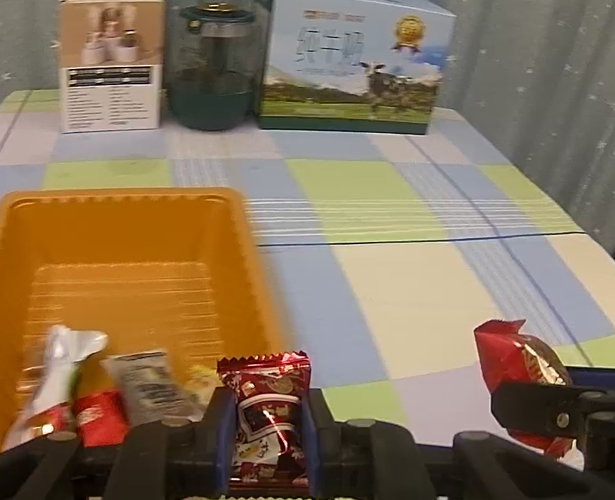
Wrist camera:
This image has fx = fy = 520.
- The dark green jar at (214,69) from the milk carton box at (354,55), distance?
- roughly 19.6 centimetres
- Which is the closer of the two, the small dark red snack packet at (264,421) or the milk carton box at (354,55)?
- the small dark red snack packet
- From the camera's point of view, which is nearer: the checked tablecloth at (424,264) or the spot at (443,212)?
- the checked tablecloth at (424,264)
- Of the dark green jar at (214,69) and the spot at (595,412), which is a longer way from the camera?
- the dark green jar at (214,69)
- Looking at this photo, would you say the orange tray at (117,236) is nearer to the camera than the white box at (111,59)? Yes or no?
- yes
